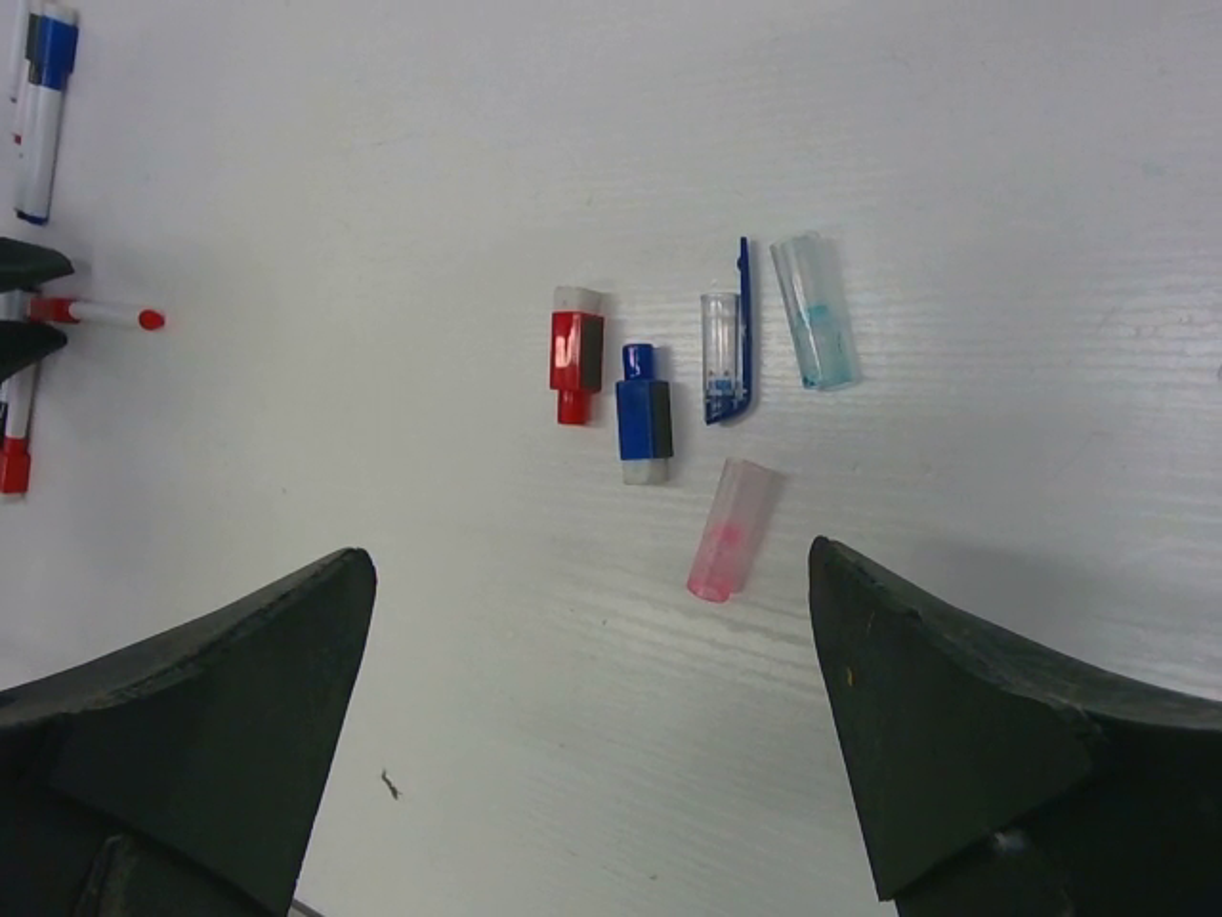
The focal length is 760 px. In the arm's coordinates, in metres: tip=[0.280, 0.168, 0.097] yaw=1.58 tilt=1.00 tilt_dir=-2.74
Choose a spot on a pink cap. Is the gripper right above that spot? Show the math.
Pink cap: pixel (732, 530)
Spot straight below the gripper: (721, 537)
Error right in the image ≈ 0.003 m
Error up in the image ≈ 0.002 m
Image right, in the arm's axes = (cos(yaw), sin(yaw)) = (cos(1.58), sin(1.58)) = (-0.009, 1.000)
Image up, in the arm's axes = (-sin(yaw), cos(yaw)) = (-1.000, -0.009)
Move = error right × image right + error up × image up = 0.003 × (-0.009, 1.000) + 0.002 × (-1.000, -0.009) = (-0.002, 0.003) m
Target = tip + move = (0.280, 0.168) + (-0.002, 0.003) = (0.278, 0.171) m
Distance to move = √((-0.002)² + 0.003²) = 0.004 m
Lined up (within 0.02 m)? 0.004 < 0.02, so yes
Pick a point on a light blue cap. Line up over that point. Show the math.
Light blue cap: pixel (814, 337)
Spot straight below the gripper: (721, 537)
Error right in the image ≈ 0.028 m
Error up in the image ≈ 0.050 m
Image right, in the arm's axes = (cos(yaw), sin(yaw)) = (cos(1.58), sin(1.58)) = (-0.009, 1.000)
Image up, in the arm's axes = (-sin(yaw), cos(yaw)) = (-1.000, -0.009)
Move = error right × image right + error up × image up = 0.028 × (-0.009, 1.000) + 0.050 × (-1.000, -0.009) = (-0.050, 0.028) m
Target = tip + move = (0.280, 0.168) + (-0.050, 0.028) = (0.230, 0.196) m
Distance to move = √((-0.050)² + 0.028²) = 0.057 m
Already lined up (within 0.02 m)? 0.057 ≥ 0.02, so no
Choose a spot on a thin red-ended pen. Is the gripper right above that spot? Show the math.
Thin red-ended pen: pixel (107, 314)
Spot straight below the gripper: (721, 537)
Error right in the image ≈ -0.330 m
Error up in the image ≈ 0.103 m
Image right, in the arm's axes = (cos(yaw), sin(yaw)) = (cos(1.58), sin(1.58)) = (-0.009, 1.000)
Image up, in the arm's axes = (-sin(yaw), cos(yaw)) = (-1.000, -0.009)
Move = error right × image right + error up × image up = -0.330 × (-0.009, 1.000) + 0.103 × (-1.000, -0.009) = (-0.100, -0.331) m
Target = tip + move = (0.280, 0.168) + (-0.100, -0.331) = (0.180, -0.163) m
Distance to move = √((-0.100)² + (-0.331)²) = 0.346 m
Lined up (within 0.02 m)? 0.346 ≥ 0.02, so no
